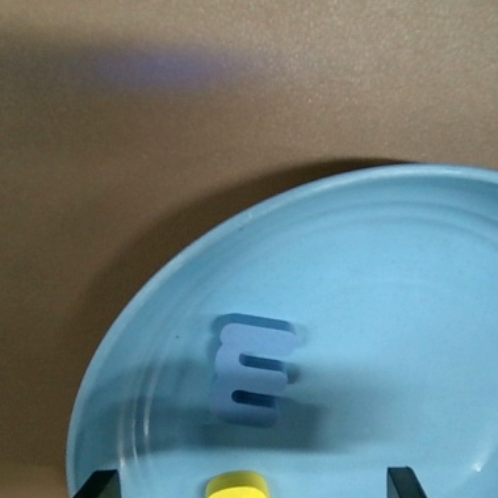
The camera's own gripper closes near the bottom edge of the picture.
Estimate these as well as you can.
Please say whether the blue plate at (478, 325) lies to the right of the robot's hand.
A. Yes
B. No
A
